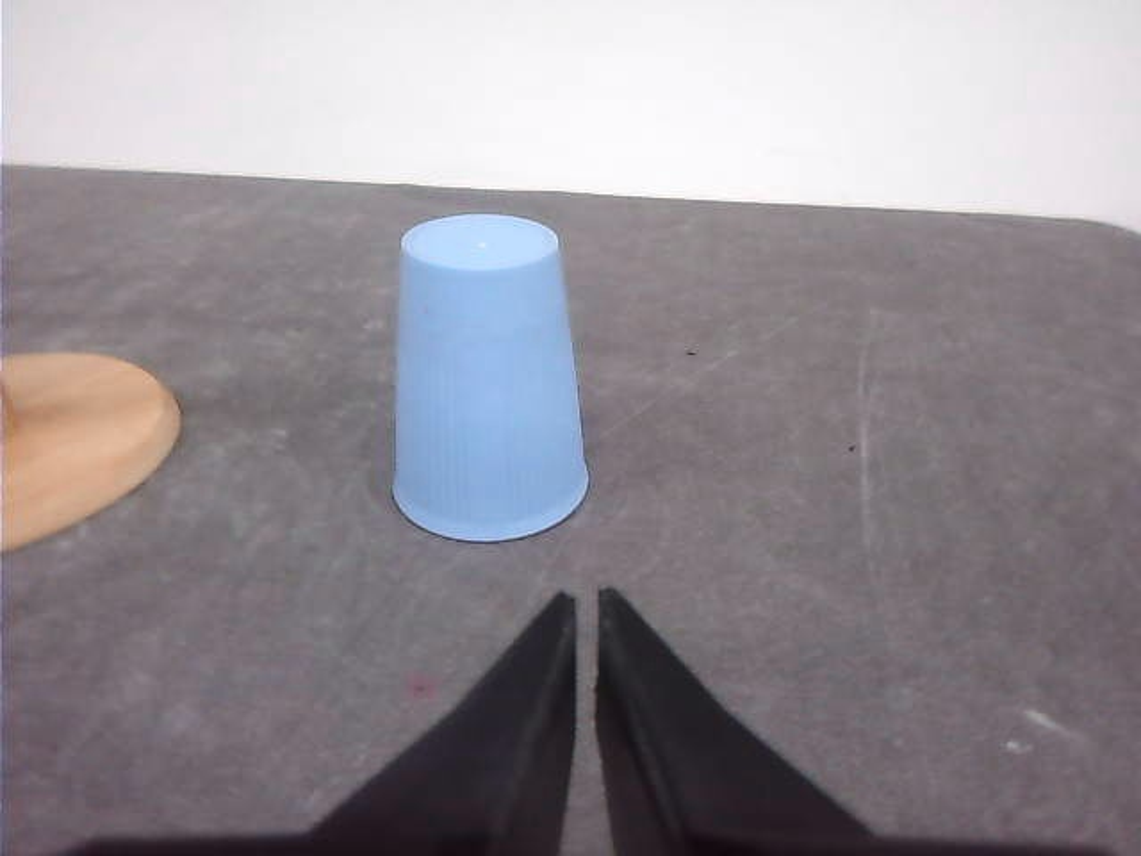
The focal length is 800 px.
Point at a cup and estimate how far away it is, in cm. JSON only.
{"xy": [489, 427], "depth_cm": 29.6}
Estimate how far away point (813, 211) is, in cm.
68.8
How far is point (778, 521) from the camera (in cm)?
33.3
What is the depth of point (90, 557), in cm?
30.4
